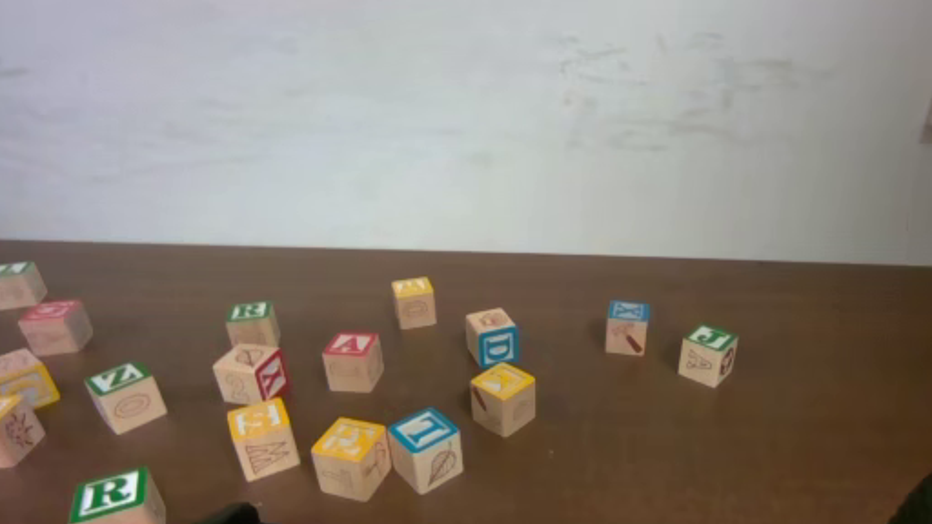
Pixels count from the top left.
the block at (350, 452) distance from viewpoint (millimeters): 321
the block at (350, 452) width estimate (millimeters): 44
